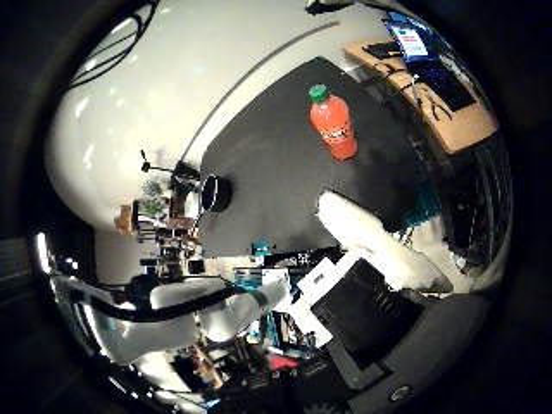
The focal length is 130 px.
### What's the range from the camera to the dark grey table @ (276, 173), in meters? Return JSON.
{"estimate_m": 0.48}

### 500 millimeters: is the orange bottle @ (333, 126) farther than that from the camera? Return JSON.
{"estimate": false}

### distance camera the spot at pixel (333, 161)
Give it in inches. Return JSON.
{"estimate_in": 14}

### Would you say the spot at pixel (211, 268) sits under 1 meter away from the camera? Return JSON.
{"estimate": false}

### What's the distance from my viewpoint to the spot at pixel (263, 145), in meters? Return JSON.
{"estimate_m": 0.56}

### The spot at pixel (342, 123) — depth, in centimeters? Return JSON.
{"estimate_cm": 19}

